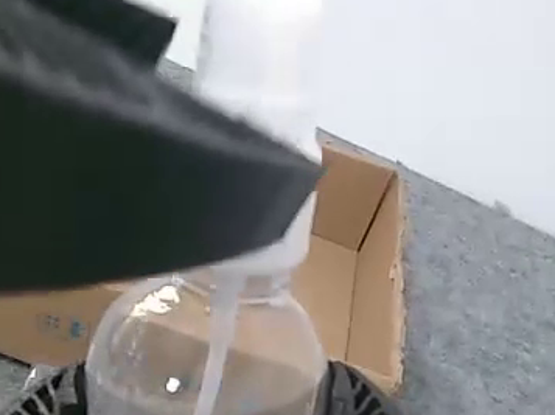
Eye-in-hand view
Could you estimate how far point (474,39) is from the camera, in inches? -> About 17.8 in from the camera.
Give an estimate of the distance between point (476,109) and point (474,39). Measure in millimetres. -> Somewhere around 44 mm.
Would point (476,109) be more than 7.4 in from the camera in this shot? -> Yes.
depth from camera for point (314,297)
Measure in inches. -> The camera is 13.2 in from point (314,297).
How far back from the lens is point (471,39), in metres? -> Roughly 0.453 m from the viewpoint.
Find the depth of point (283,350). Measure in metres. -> 0.123 m, roughly.
